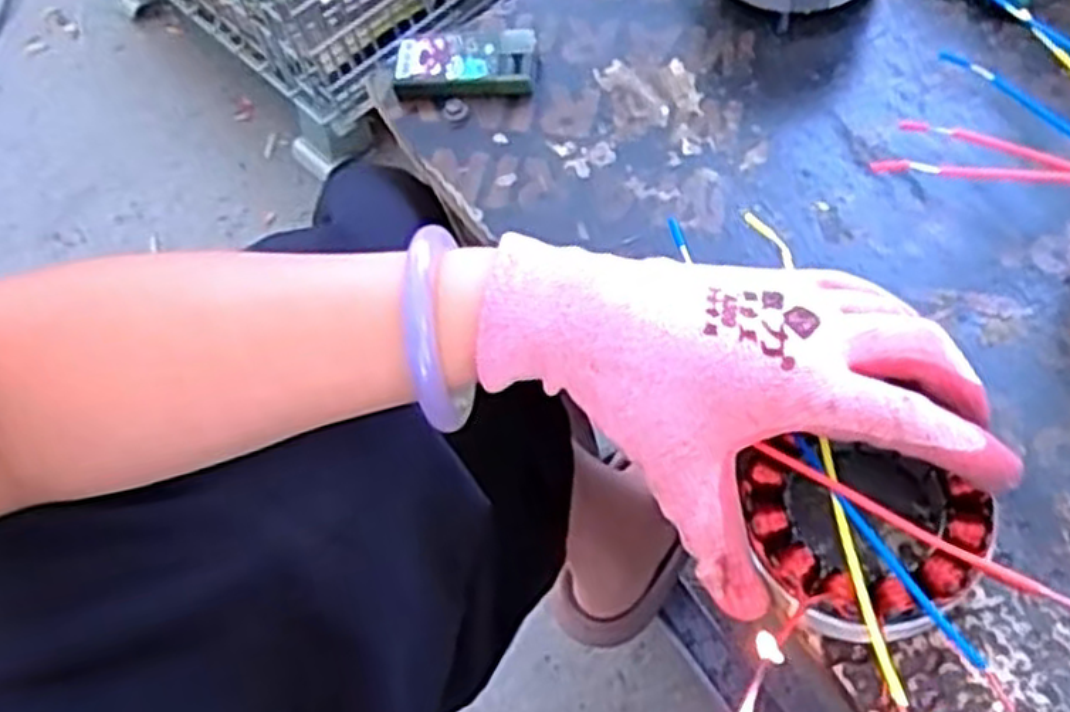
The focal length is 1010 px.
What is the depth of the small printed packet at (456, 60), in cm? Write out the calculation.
Edges: (393, 68), (537, 62)
Actual size ≈ 7.1 cm
Size in pixels = √((537 - 393)² + (68 - 62)²) = 144 px
Distance = focal length · actual size / size in pixels = 1010 · 7.1 / 144 = 49.8 cm
